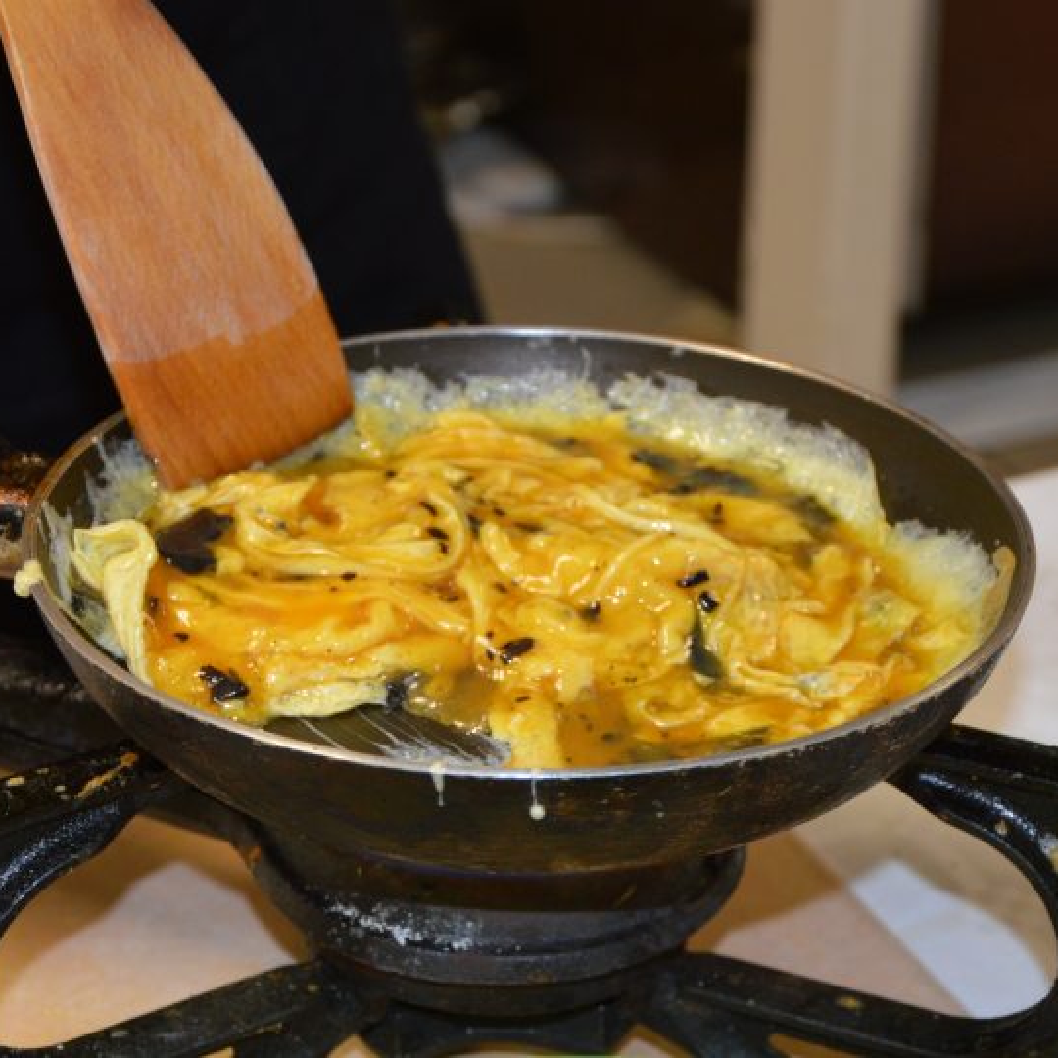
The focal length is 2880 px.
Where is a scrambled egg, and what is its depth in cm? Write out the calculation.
Pixel: (547, 577)
Edge pixels: (77, 577), (1002, 584)
Span in the image = √((1002 − 77)² + (584 − 577)²) = 925 px
Actual span ≈ 20.5 cm
Depth = focal length × actual span / span in the image = 2880 × 20.5 / 925 = 63.8 cm
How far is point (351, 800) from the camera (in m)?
0.540
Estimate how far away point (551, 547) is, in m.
0.646
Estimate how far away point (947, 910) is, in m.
0.699
